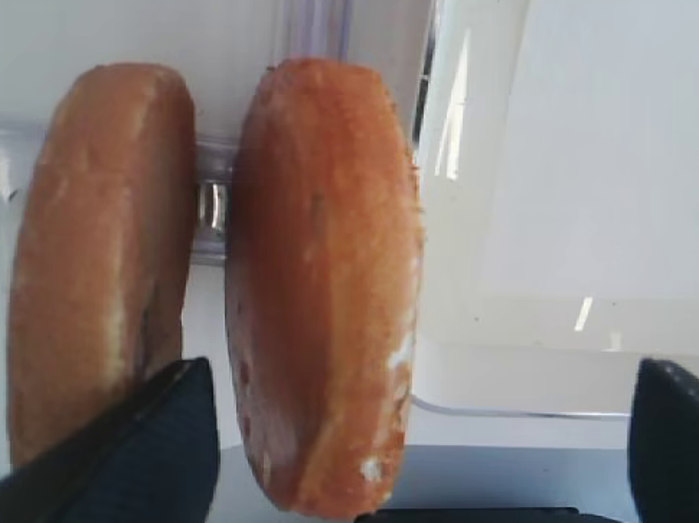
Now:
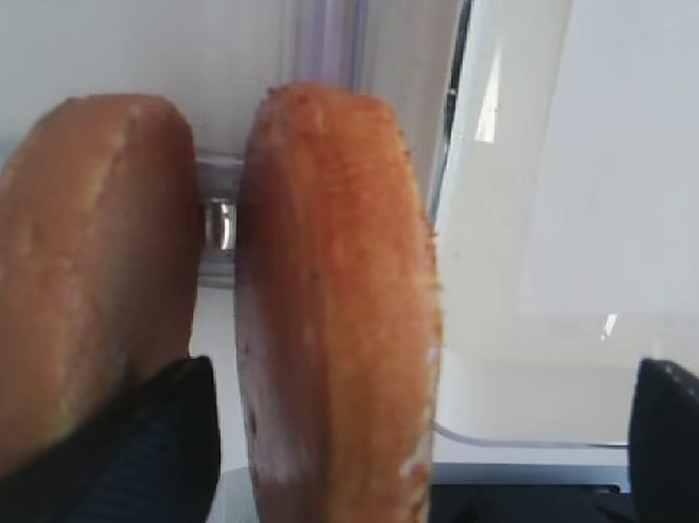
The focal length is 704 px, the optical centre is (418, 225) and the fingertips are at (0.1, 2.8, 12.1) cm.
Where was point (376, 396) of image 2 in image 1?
[369, 294]
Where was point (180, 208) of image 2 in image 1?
[185, 175]
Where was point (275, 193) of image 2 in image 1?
[276, 150]
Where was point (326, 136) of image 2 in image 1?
[326, 90]
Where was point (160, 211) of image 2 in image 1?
[174, 167]
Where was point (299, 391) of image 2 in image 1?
[300, 306]
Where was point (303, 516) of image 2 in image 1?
[302, 411]
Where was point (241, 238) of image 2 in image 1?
[232, 214]
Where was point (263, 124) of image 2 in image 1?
[263, 96]
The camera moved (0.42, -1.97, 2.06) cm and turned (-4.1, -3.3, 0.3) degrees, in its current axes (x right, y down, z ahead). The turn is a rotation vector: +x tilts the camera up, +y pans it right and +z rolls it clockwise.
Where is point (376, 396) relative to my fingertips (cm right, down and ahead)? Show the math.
Match in image 1: (369, 294)
Lens distortion: small
Corrected for the turn = (369, 294) rotated by (4.1, 3.3, -0.3) degrees = (410, 243)
Shift in y = 243 − 396 = -153 px
Pixels from centre = 243 − 225 = 18 px
Depth = (focal length × move down − pixels from centre × move ahead) / shift = (704 × (-1.97) − 18 × 2.06) / (-153) = (-1386.88 − 37.08) / (-153) = -1423.96 / (-153) = 9.3 cm
Right of the camera = (x − centre x) × depth / focal length = (376 − 418) × 9.3 / 704 = -0.6 cm
Down from the camera = (y − centre y) × depth / focal length = (396 − 225) × 9.3 / 704 = 2.3 cm
From the fingertips = (right, down, depth) − fingertips = (-0.6, 2.3, 9.3) − (0.1, 2.8, 12.1) = (-0.7, -0.5, -2.8) cm
Between the fingers? maybe
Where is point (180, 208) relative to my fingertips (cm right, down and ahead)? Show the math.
Match in image 1: (185, 175)
Lens distortion: small
Corrected for the turn = (185, 175) rotated by (4.1, 3.3, -0.3) degrees = (227, 126)
Shift in y = 126 − 208 = -82 px
Pixels from centre = 126 − 225 = -99 px
Depth = (focal length × move down − pixels from centre × move ahead) / shift = (704 × (-1.97) − (-99) × 2.06) / (-82) = (-1386.88 − (-203.94)) / (-82) = -1182.94 / (-82) = 14.4 cm
Right of the camera = (x − centre x) × depth / focal length = (180 − 418) × 14.4 / 704 = -4.9 cm
Down from the camera = (y − centre y) × depth / focal length = (208 − 225) × 14.4 / 704 = -0.3 cm
From the fingertips = (right, down, depth) − fingertips = (-4.9, -0.3, 14.4) − (0.1, 2.8, 12.1) = (-5.0, -3.1, 2.3) cm
Between the fingers? no
